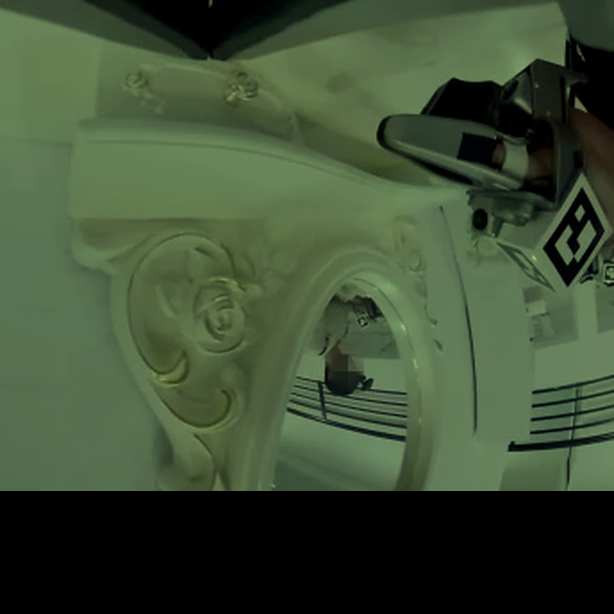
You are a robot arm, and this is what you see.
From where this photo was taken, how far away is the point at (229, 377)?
approx. 9.8 inches

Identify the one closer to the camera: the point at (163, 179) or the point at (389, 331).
the point at (163, 179)

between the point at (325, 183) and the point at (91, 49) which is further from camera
the point at (325, 183)

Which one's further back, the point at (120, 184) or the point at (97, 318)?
the point at (97, 318)

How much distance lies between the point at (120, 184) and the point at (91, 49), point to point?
approx. 4.0 inches

